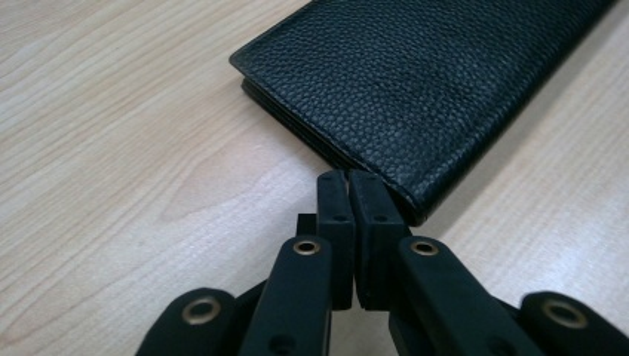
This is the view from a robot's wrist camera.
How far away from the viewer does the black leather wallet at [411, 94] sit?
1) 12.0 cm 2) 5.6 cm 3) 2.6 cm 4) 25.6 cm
1

